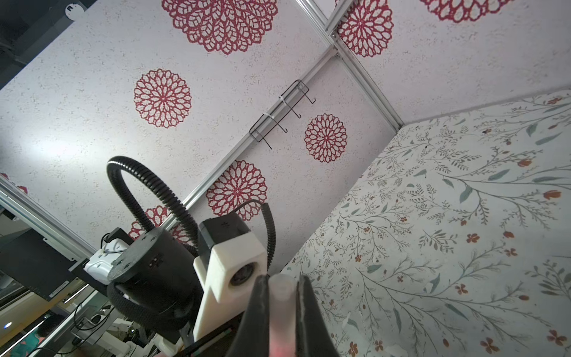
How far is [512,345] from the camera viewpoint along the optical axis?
20.9 centimetres

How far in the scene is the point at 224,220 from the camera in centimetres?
14.5

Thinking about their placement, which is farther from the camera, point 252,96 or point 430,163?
point 252,96

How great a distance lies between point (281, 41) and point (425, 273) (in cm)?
73.3

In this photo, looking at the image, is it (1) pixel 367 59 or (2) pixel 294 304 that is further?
(1) pixel 367 59

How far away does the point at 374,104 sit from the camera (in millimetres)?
781

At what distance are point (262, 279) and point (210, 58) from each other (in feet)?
2.38

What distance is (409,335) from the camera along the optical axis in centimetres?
28.2

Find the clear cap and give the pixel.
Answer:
[279, 294]

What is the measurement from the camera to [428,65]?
21.66 inches

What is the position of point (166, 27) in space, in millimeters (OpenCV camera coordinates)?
(-365, -427, 621)

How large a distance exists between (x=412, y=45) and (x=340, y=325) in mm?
666

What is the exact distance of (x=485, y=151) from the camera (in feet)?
1.29

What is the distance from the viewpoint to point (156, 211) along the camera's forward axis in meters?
0.65

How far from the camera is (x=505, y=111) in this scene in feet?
1.39

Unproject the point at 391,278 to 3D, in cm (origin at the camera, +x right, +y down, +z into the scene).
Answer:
(19.5, 17.7, 35.9)

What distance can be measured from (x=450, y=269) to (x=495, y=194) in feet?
0.47

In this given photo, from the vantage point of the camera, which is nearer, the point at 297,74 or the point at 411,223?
the point at 411,223
